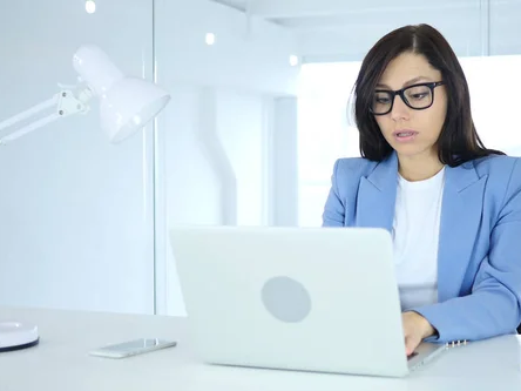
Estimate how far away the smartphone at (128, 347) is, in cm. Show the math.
Edges: (96, 356), (169, 340)
Real size across the line of sight: about 15.0 cm
Size in pixels = sqrt((169 - 96)^2 + (356 - 340)^2) = 75 px
Focal length: about 940 px
Distance = focal length * real size / size in pixels = 940 * 15.0 / 75 = 188.0 cm
